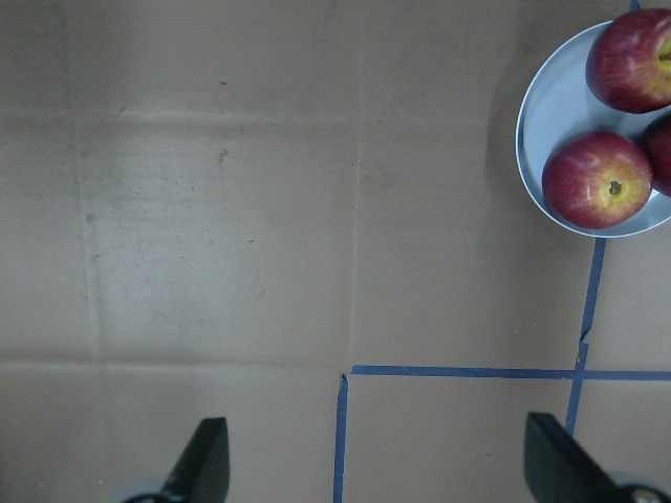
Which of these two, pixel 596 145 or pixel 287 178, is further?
pixel 287 178

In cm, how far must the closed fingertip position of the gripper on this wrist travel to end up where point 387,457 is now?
38.6

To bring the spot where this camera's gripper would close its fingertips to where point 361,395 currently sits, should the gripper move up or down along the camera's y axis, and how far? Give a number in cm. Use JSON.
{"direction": "down", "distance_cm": 8.6}

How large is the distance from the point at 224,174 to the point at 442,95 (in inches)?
8.07

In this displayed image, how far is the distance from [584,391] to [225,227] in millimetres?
393

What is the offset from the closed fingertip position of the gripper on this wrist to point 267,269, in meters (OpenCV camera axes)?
(-0.077, -0.042, 0.299)

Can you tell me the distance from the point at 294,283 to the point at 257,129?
0.145 m

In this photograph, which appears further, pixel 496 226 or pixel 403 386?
pixel 403 386

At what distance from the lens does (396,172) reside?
0.440m

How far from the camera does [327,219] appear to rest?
0.449m

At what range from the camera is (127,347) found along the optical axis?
47.6 cm

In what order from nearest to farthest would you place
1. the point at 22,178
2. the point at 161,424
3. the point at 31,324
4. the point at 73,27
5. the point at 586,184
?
the point at 586,184 → the point at 73,27 → the point at 22,178 → the point at 31,324 → the point at 161,424

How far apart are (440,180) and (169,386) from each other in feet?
1.090

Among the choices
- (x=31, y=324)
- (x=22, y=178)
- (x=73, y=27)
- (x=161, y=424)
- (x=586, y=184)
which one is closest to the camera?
(x=586, y=184)

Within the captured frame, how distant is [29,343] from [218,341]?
0.602 feet

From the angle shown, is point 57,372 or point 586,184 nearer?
point 586,184

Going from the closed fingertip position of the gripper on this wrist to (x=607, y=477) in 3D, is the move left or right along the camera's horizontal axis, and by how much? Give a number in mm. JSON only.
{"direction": "right", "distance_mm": 49}

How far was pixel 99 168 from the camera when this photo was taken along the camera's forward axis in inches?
17.12

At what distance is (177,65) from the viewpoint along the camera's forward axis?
1.364 ft

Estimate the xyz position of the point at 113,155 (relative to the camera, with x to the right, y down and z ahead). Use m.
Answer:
(-0.198, -0.087, 0.432)

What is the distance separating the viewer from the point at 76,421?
1.624 ft

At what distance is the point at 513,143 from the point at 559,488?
36.4 cm

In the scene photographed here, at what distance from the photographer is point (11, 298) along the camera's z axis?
0.461 metres

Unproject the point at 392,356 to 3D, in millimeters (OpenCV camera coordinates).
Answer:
(55, 103, 482)

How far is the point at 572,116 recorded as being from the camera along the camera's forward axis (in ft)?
1.386

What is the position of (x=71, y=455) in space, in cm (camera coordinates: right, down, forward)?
(-27.6, 21.1, 50.5)

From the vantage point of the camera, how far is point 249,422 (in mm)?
499
